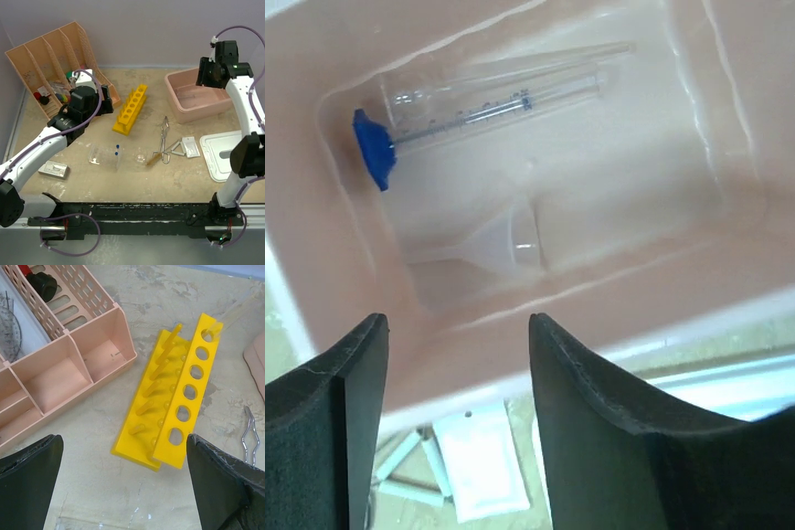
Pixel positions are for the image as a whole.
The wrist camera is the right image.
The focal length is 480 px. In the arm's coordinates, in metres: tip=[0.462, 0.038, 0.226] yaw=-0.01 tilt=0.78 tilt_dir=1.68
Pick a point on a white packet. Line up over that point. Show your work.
White packet: at (482, 465)
Where the gripper would land: (494, 259)
Gap right in the picture ≈ -0.007 m
Gap up in the picture ≈ -0.167 m
Picture right, in the arm's axes = (cos(yaw), sin(yaw)) = (cos(-0.01), sin(-0.01)) = (1.000, -0.010)
Picture up, in the arm's axes = (-sin(yaw), cos(yaw)) = (0.010, 1.000)
Move = gap right × picture right + gap up × picture up = -0.007 × (1.000, -0.010) + (-0.167) × (0.010, 1.000) = (-0.009, -0.167) m
Target = tip + move = (0.462, 0.038) + (-0.009, -0.167) = (0.453, -0.129) m
Length of the move = √((-0.009)² + (-0.167)²) = 0.167 m
Lined up before the move (within 0.02 m)? 0.167 ≥ 0.02, so no
